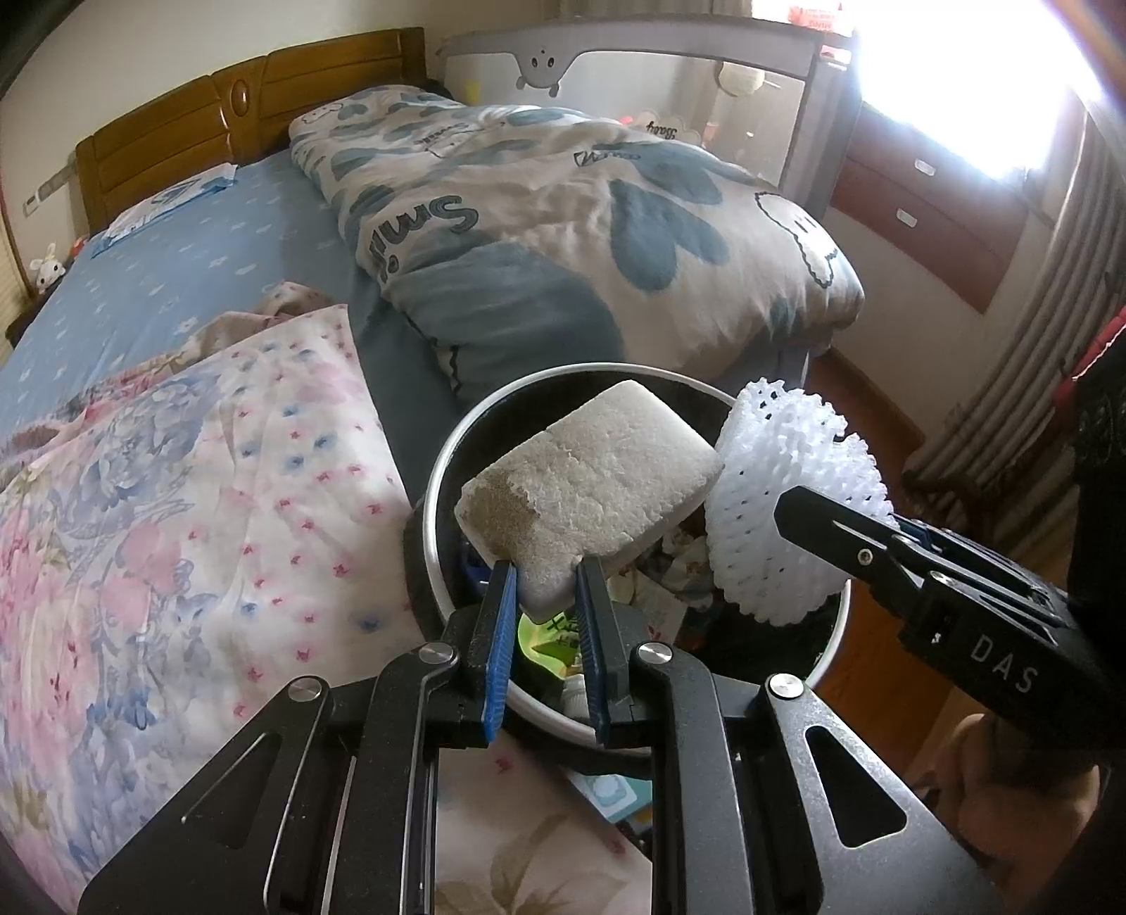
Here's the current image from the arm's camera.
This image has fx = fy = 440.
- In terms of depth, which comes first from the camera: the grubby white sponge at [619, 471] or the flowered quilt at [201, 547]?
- the grubby white sponge
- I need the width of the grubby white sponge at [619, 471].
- 5.0 cm
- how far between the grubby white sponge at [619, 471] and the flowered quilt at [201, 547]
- 21.4 cm
